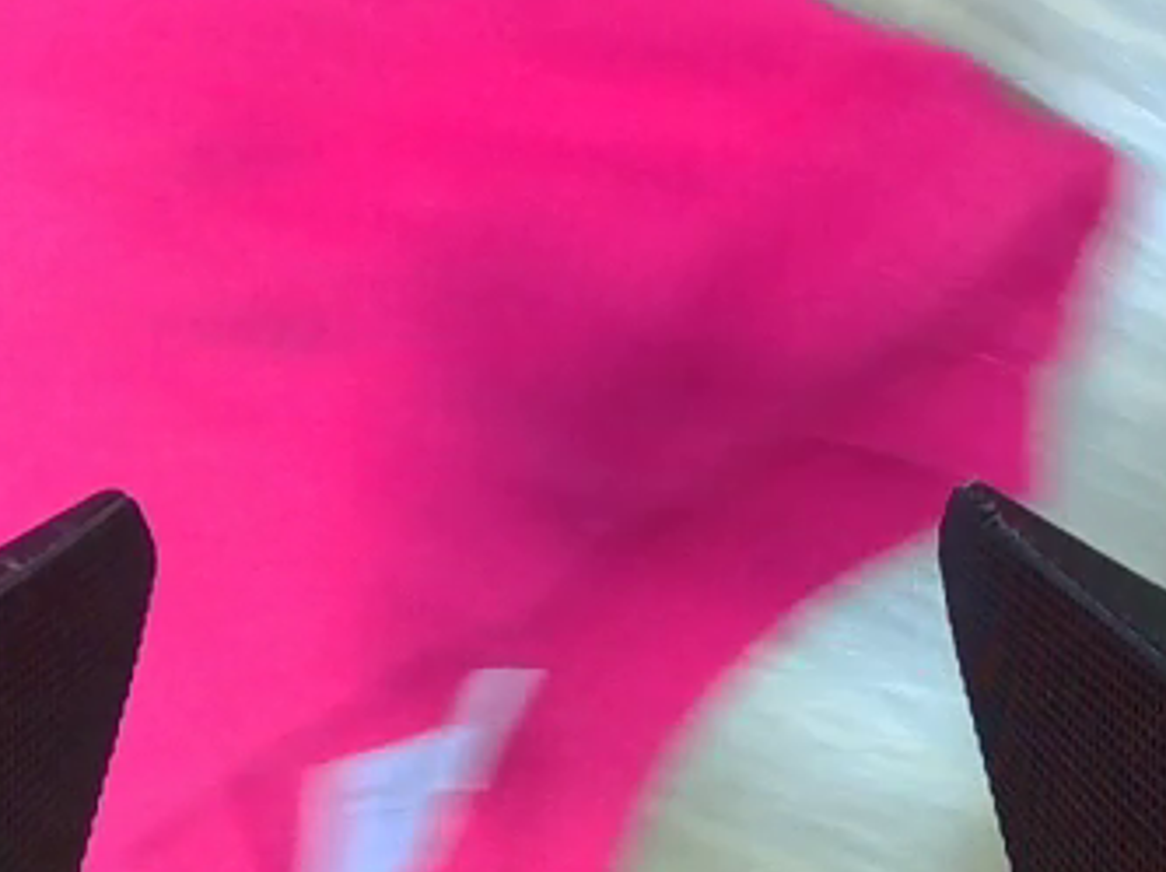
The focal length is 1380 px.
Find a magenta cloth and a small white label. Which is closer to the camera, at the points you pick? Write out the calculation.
Magenta cloth: pixel (15, 96), depth ≈ 19.3 cm
Small white label: pixel (383, 814), depth ≈ 22.2 cm
Depths: 19.3 < 22.2
Closer to the camera: magenta cloth
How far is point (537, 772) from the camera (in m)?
0.216
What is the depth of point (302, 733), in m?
0.220
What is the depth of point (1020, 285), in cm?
18.6
